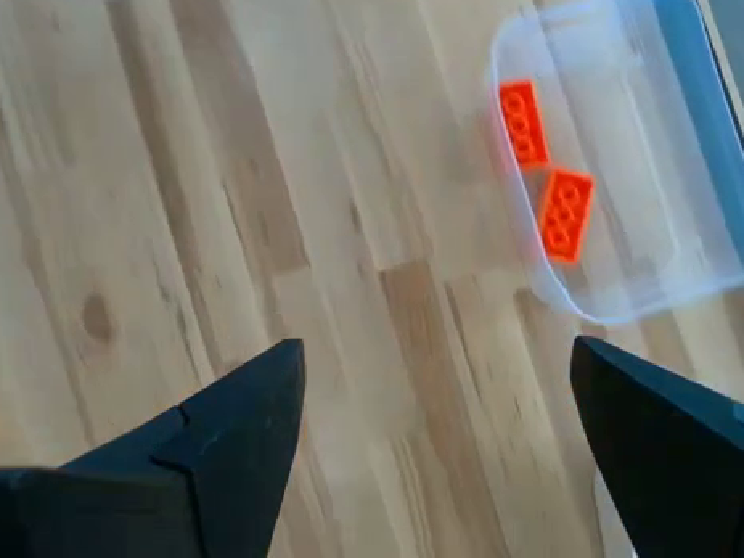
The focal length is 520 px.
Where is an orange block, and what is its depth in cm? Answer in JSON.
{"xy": [568, 196], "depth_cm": 39.2}
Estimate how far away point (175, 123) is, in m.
0.38
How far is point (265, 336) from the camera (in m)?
0.38
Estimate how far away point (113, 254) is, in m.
0.37
